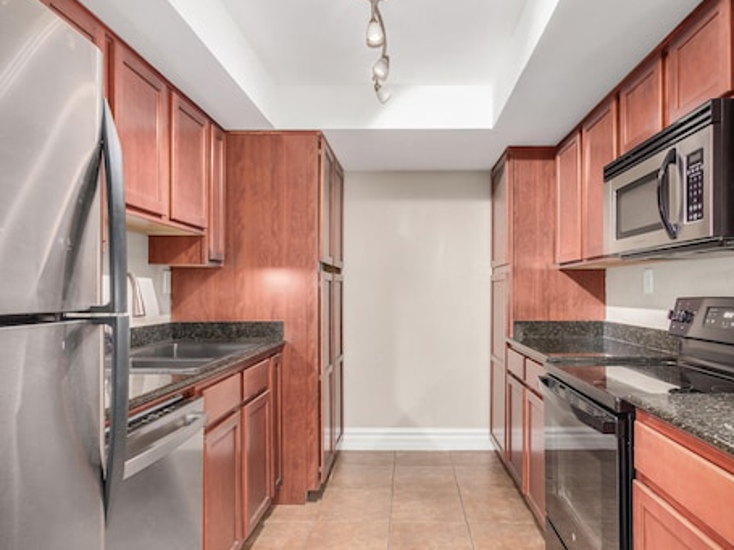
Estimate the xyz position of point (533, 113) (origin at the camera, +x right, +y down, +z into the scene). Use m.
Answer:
(0.86, -0.83, 2.44)

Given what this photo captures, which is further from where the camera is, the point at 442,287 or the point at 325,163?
the point at 442,287

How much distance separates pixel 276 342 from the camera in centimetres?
278

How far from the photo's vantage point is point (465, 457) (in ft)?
11.4

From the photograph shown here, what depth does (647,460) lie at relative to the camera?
123 centimetres

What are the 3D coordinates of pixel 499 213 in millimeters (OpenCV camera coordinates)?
(939, -429, 3353)

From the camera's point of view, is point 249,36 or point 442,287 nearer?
point 249,36

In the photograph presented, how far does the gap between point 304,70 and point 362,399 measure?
2.35 metres

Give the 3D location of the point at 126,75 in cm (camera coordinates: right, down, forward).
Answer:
(-88, -74, 192)

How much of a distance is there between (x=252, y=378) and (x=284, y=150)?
1.31 metres

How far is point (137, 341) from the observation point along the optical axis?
258cm

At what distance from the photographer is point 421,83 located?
277 centimetres

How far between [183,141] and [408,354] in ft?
7.17

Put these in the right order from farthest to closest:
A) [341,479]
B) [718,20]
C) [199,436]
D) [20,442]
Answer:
1. [341,479]
2. [199,436]
3. [718,20]
4. [20,442]

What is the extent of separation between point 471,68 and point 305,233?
4.20ft

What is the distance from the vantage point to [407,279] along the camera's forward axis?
3760 millimetres

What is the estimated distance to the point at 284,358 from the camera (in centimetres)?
285

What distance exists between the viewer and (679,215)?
1482mm

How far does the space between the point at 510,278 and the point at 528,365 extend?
2.19 feet

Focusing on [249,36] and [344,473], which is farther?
[344,473]

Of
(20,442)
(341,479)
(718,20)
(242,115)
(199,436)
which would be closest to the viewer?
(20,442)

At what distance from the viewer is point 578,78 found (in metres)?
2.02

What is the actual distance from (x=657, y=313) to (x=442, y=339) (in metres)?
1.70
